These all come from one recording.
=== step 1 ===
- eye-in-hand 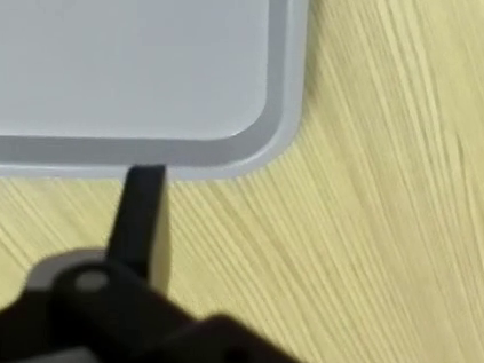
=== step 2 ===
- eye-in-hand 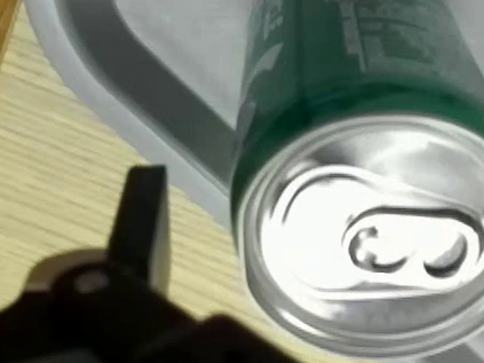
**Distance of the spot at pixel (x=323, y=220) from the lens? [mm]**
149

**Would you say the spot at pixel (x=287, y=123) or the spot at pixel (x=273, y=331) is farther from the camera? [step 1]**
spot at pixel (x=273, y=331)

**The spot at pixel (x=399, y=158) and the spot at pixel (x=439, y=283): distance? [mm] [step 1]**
130

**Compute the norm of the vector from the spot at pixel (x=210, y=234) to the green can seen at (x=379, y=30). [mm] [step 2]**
137

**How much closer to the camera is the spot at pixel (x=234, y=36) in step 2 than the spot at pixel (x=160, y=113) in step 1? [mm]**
245

